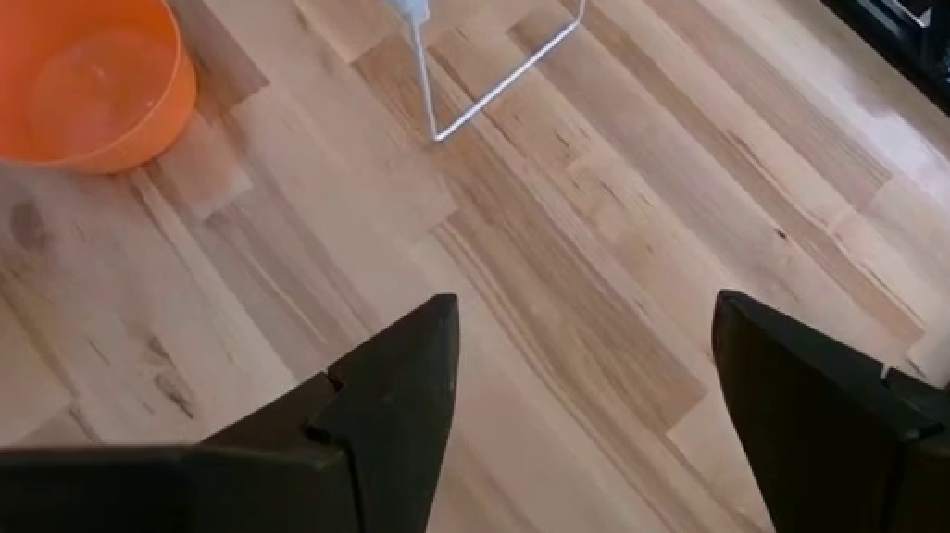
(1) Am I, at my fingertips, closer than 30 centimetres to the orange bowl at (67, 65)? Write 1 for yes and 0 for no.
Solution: 0
